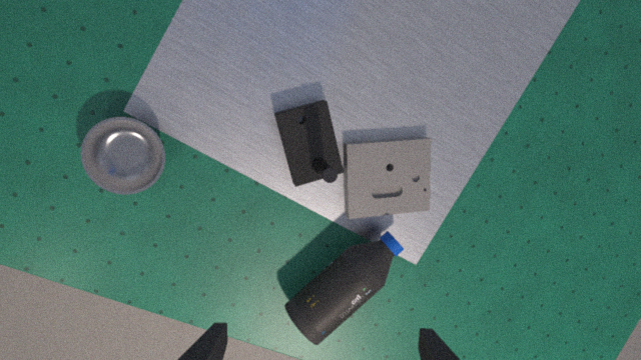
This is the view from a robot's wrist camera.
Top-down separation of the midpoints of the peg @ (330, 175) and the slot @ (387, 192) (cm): 9.6
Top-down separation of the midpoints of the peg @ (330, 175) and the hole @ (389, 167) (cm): 9.0
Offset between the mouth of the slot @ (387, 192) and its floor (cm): 0.5
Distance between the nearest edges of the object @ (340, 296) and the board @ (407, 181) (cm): 1.9
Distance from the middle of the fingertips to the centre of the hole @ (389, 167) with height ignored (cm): 17.1
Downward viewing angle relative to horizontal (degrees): 72
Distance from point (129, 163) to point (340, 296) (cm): 27.6
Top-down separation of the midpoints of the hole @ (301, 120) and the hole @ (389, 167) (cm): 12.3
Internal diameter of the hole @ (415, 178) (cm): 1.0
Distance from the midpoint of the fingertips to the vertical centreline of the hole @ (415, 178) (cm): 20.7
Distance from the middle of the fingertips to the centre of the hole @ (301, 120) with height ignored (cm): 6.4
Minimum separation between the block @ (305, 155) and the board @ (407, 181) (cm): 0.6
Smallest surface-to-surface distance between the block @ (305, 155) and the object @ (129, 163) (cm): 12.3
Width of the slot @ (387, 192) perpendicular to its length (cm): 1.4
